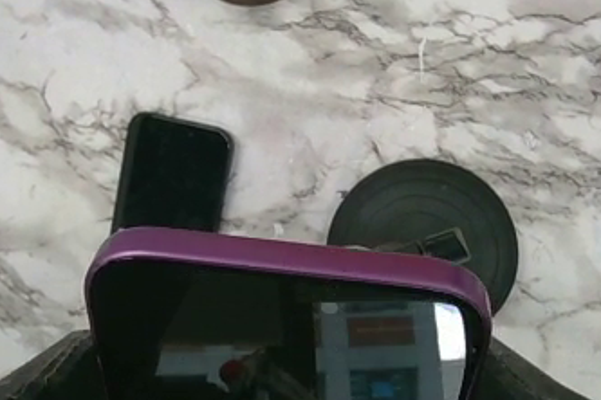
Q: Is the black phone @ 175,161 less or more of a hazard to an arm working on the left side of the view than to one on the right?
A) more
B) less
A: A) more
Q: Compared with the purple phone @ 289,379, does the black phone @ 175,161 have more room between it and the photo's bottom edge?
A) yes
B) no
A: A) yes
Q: To push the black phone @ 175,161 away from the gripper, which side of it should your hand go on, left or right, as seen from the camera?
A) right
B) left
A: A) right
Q: With view-space z negative in front of the camera, would the black phone @ 175,161 or the purple phone @ 289,379 have a z of greater magnitude? Choose the purple phone @ 289,379 or the black phone @ 175,161.
A) the black phone
B) the purple phone
A: A) the black phone
Q: Once the picture is rotated 180 degrees, which would have the smaller top-origin y pixel value, the black phone @ 175,161 or the purple phone @ 289,379?
A) the purple phone
B) the black phone
A: A) the purple phone
